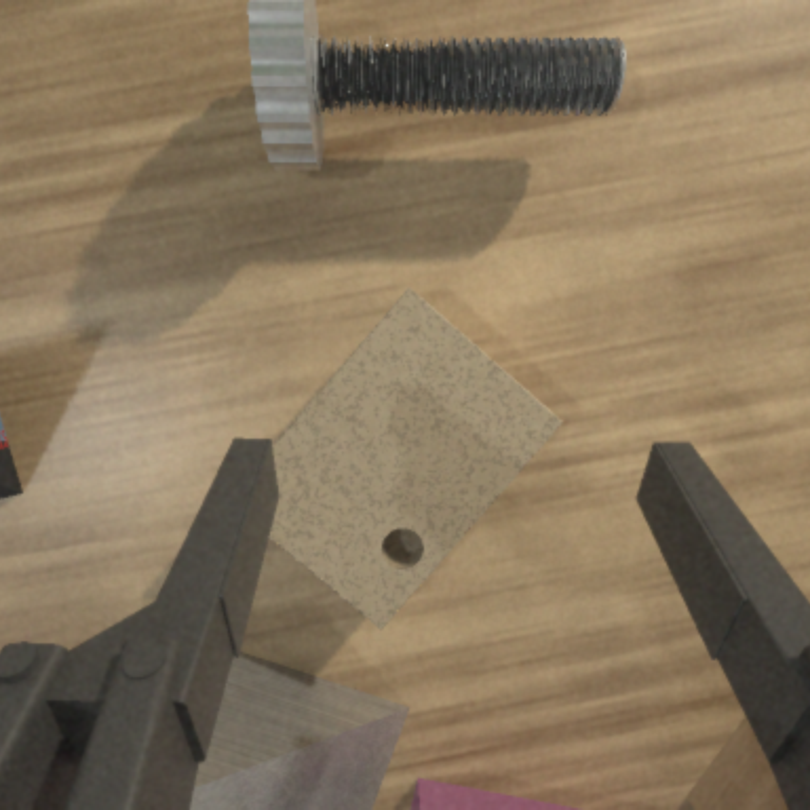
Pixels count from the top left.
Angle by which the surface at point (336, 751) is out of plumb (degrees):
42 degrees
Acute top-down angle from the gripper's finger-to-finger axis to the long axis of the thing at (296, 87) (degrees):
1 degree
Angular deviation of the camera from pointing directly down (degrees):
4 degrees
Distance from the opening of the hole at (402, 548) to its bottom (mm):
11 mm
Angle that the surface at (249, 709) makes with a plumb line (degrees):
0 degrees
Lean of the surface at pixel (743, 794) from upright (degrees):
0 degrees
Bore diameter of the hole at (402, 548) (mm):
12 mm
